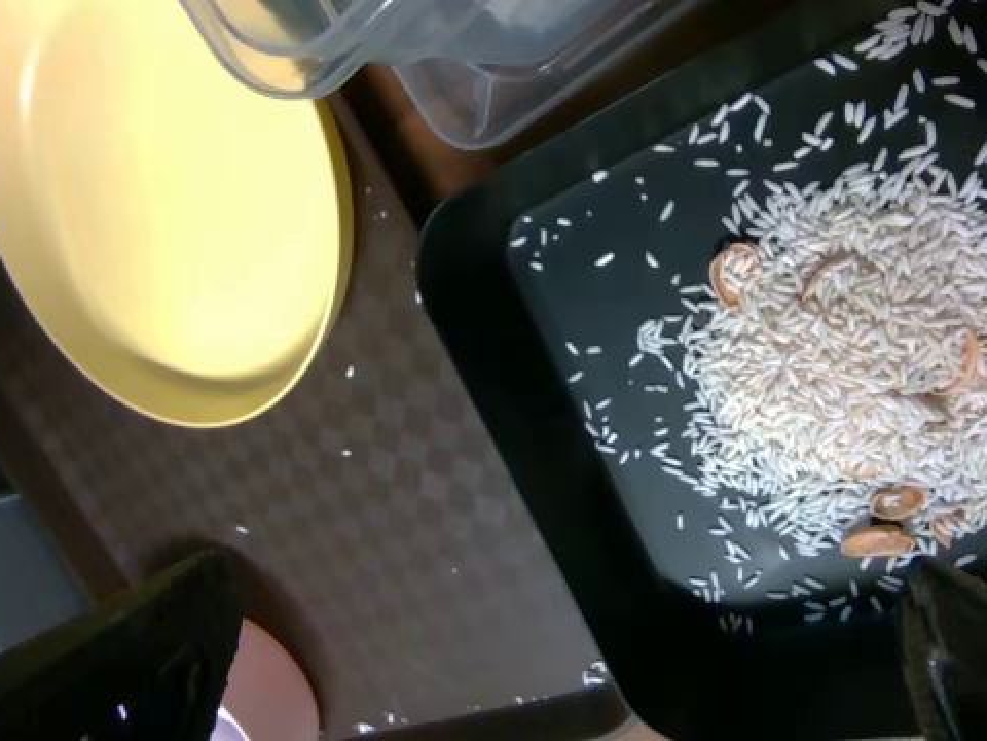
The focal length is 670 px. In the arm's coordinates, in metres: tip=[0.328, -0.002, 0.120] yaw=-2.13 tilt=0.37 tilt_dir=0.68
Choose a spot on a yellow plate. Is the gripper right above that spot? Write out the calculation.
Yellow plate: pixel (165, 184)
Spot straight below the gripper: (702, 363)
Gap right in the image ≈ -0.218 m
Gap up in the image ≈ 0.050 m
Image right, in the arm's axes = (cos(yaw), sin(yaw)) = (cos(-2.13), sin(-2.13)) = (-0.531, -0.848)
Image up, in the arm's axes = (-sin(yaw), cos(yaw)) = (0.848, -0.531)
Move = gap right × image right + gap up × image up = -0.218 × (-0.531, -0.848) + 0.050 × (0.848, -0.531) = (0.158, 0.158) m
Target = tip + move = (0.328, -0.002) + (0.158, 0.158) = (0.486, 0.156) m
Length of the move = √(0.158² + 0.158²) = 0.223 m
Lined up (within 0.02 m)? 0.223 ≥ 0.02, so no
